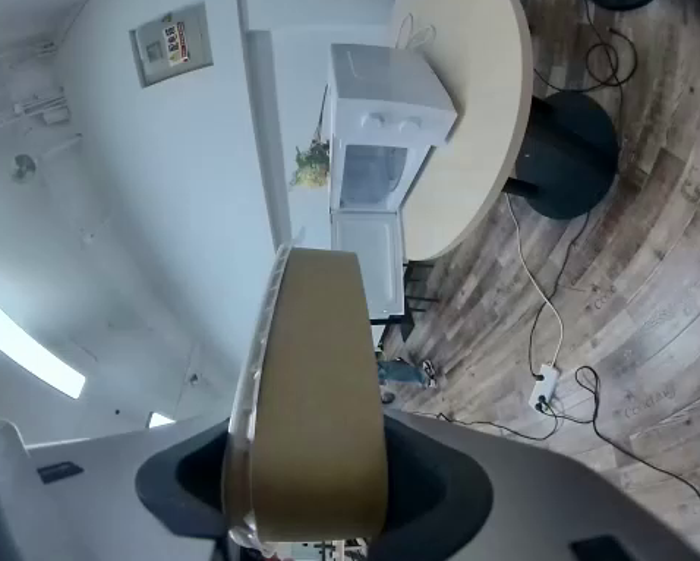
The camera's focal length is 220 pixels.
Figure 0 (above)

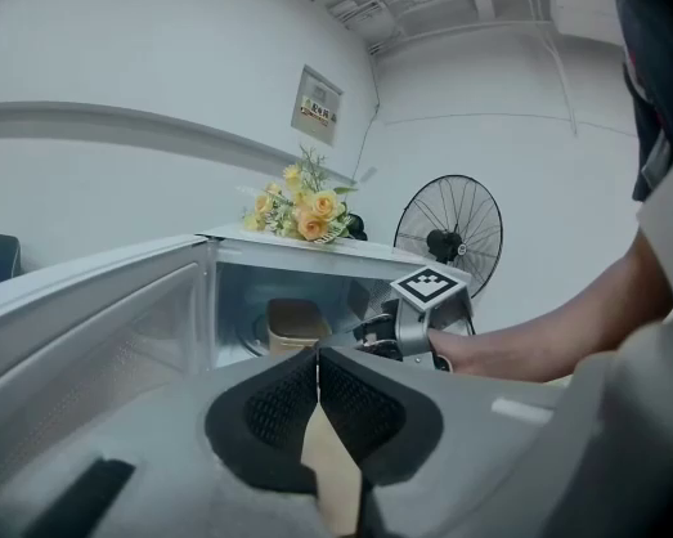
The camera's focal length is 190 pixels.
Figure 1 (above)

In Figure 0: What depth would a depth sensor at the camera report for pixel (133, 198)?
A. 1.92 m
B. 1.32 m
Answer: B. 1.32 m
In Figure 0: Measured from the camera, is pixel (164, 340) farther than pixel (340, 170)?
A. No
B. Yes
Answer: B. Yes
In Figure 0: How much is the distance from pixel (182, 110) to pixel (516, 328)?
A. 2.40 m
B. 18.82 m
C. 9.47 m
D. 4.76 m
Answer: A. 2.40 m
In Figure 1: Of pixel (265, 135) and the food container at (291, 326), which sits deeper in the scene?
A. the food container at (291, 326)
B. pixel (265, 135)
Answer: B. pixel (265, 135)
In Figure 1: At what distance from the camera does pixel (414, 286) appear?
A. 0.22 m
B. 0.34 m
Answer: A. 0.22 m
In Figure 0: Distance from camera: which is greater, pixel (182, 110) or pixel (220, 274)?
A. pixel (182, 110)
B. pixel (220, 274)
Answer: B. pixel (220, 274)
